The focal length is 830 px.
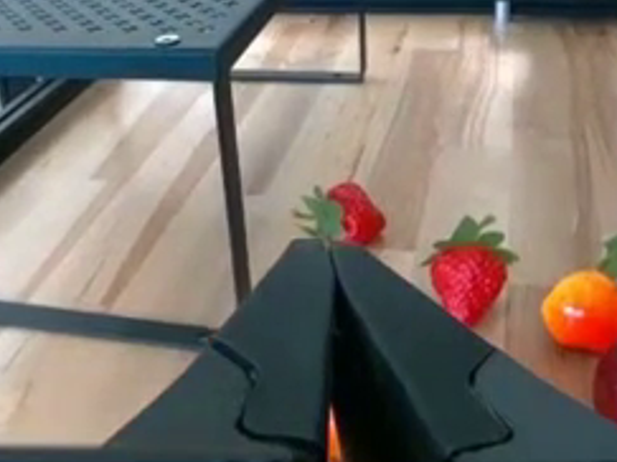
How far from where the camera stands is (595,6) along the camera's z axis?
28.39 inches

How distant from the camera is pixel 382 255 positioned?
1.415 ft

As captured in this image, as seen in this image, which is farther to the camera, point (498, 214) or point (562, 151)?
point (562, 151)

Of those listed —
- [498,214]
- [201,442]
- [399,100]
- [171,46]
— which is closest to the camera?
[201,442]

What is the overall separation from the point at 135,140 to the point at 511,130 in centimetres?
25.4

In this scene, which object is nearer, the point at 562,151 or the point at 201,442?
the point at 201,442

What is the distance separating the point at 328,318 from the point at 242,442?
2.6cm

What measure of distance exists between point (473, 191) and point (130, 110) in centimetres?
27.5

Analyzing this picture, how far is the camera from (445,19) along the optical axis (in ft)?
2.513

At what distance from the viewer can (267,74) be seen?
2.186 feet

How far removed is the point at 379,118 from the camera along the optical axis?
57.7 cm

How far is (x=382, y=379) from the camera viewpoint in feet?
0.258

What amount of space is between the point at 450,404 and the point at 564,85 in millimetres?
581

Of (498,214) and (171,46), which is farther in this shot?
(498,214)

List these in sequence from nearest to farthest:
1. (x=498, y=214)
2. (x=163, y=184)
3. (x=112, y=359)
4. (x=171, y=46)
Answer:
(x=171, y=46) → (x=112, y=359) → (x=498, y=214) → (x=163, y=184)

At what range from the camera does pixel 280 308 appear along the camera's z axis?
3.36 inches

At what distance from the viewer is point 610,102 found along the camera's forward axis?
0.576 metres

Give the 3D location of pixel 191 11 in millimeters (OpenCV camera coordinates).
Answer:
(-50, -93, 340)

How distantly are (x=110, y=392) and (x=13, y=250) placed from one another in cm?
13.9

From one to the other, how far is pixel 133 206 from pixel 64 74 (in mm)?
178

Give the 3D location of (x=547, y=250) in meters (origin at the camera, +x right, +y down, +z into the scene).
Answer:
(0.119, 0.009, 0.426)

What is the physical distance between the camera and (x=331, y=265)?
0.322ft

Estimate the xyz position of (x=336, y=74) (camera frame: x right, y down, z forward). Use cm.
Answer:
(2.1, -12.6, 65.6)
